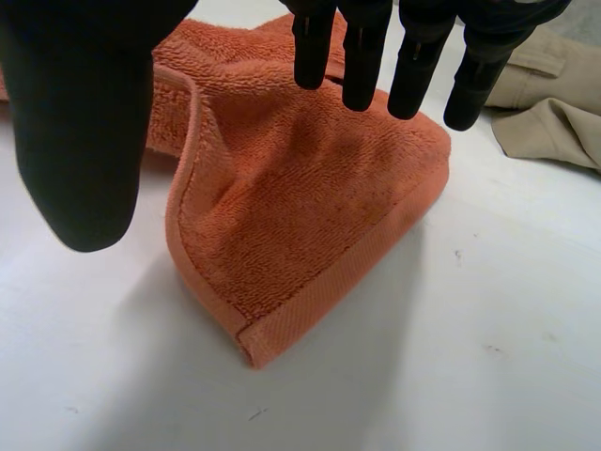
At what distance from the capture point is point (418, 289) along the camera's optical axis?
0.180 metres

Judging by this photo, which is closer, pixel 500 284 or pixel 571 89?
pixel 500 284

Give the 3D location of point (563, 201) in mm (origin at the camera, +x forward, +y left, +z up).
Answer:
(264, -192, 15)

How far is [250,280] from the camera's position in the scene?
0.158 m

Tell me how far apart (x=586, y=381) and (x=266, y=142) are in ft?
0.613

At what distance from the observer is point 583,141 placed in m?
0.281

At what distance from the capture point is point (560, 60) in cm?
27.8

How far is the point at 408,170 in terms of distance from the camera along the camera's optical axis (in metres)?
0.210

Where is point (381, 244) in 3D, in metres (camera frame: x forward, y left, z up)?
(0.187, -0.043, -0.011)

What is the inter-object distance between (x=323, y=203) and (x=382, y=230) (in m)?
0.033

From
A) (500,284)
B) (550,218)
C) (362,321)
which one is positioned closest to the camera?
(362,321)

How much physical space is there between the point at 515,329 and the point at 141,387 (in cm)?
16.6

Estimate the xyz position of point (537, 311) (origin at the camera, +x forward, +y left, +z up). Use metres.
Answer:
(0.185, -0.121, -0.045)

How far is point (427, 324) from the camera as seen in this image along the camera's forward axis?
0.167 m

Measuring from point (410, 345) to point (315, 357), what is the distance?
4.3 cm

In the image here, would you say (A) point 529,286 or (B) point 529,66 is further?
(B) point 529,66

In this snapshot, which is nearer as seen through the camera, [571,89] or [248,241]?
[248,241]

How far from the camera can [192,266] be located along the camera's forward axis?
154 mm

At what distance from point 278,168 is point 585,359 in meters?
0.173

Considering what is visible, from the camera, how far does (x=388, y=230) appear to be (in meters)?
0.191

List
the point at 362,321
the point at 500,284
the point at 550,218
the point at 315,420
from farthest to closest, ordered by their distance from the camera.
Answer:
the point at 550,218
the point at 500,284
the point at 362,321
the point at 315,420

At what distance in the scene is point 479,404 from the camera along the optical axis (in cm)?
14.7

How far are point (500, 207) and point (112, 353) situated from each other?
9.34 inches
